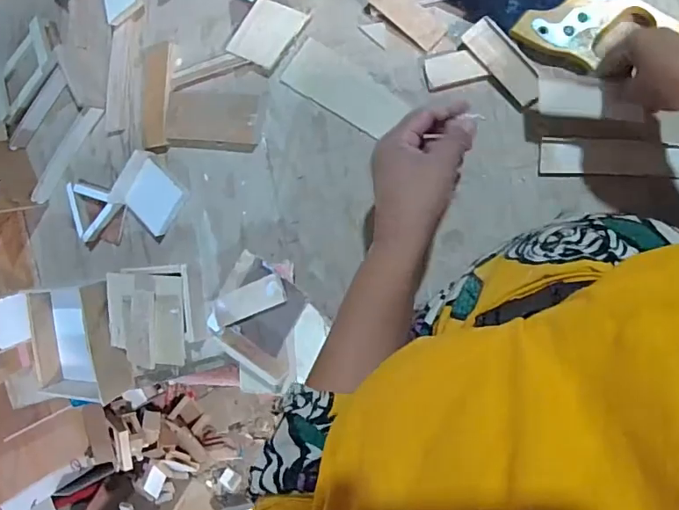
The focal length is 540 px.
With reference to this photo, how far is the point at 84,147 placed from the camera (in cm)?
66.5

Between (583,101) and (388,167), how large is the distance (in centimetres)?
17.8

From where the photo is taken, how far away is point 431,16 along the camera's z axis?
0.50 metres

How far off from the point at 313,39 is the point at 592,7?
0.926 ft

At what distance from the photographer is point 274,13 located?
1.805ft

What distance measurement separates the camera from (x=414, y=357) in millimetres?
264

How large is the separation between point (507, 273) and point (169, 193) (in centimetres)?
42.5

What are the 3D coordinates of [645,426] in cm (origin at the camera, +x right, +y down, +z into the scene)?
(10.5, 5.8, 15.8)

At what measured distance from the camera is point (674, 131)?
0.43 m

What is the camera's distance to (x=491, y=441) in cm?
19.4

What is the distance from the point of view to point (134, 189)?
2.036ft

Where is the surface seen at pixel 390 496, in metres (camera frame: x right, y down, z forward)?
(0.017, 0.097, 0.204)

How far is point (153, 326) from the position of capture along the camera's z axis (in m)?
0.60

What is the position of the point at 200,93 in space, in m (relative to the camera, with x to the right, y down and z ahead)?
(-0.170, -0.187, 0.599)

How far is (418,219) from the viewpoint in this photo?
1.305 feet
